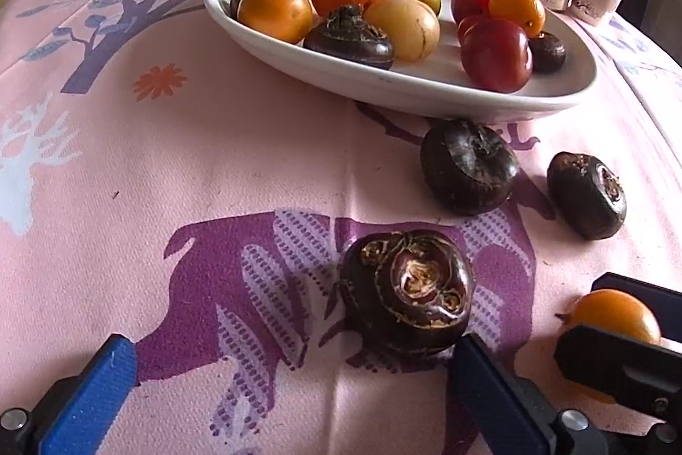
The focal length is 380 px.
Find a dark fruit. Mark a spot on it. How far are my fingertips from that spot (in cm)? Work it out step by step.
Where the fingertips would meet: at (291, 332), depth ≈ 13.1 cm
Dark fruit: at (406, 299), depth ≈ 10.1 cm
Ahead = object depth - fingertip depth = 10.1 - 13.1 = -3.0 cm
Right of the fingertips ≈ 3.2 cm
Down from the fingertips ≈ -1.6 cm
Distance = √(ahead² + right² + down²) = √((-3.0)² + 3.2² + (-1.6)²) = 4.7 cm
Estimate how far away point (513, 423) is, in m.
0.07
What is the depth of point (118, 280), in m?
0.13
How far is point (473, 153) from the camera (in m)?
0.14
